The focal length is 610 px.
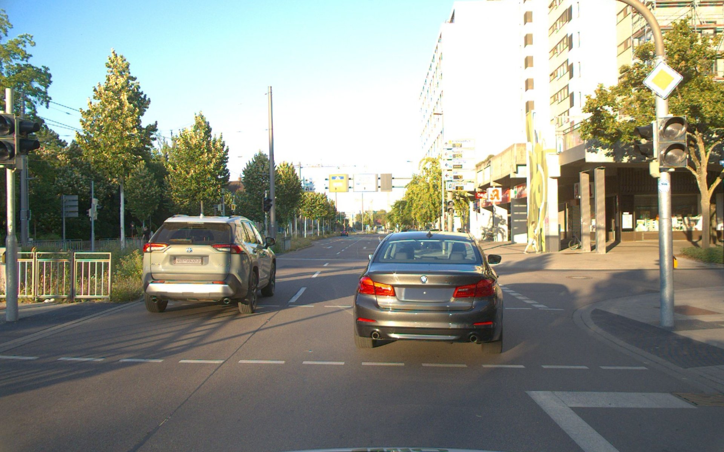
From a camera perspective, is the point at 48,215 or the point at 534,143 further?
the point at 48,215

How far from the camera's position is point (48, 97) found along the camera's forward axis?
2421 inches

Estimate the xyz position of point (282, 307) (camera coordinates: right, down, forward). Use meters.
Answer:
(-1.62, 1.55, 11.58)

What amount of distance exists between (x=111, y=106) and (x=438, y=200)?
28.8m

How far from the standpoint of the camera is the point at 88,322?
9.69m

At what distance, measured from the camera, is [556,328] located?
9521mm

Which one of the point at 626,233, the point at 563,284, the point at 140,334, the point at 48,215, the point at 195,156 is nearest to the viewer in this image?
the point at 140,334

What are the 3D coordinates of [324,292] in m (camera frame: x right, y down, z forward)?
(-1.03, 1.56, 14.24)

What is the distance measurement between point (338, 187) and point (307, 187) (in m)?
3.44

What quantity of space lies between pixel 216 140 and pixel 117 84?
9.19 m

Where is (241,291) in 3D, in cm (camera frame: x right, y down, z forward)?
(-206, 107, 991)

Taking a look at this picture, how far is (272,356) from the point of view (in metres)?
7.26

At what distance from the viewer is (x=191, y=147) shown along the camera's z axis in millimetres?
27684

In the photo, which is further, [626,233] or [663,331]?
[626,233]

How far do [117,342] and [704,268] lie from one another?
19.7 metres

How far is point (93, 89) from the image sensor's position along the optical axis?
722 inches

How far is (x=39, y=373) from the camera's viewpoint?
639cm

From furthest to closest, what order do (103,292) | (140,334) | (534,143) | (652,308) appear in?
(534,143), (103,292), (652,308), (140,334)

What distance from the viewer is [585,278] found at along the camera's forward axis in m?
17.8

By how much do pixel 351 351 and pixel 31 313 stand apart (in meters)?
6.80

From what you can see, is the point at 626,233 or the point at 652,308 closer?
the point at 652,308

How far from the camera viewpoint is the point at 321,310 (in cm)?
1113

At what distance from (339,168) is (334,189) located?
2.33 meters
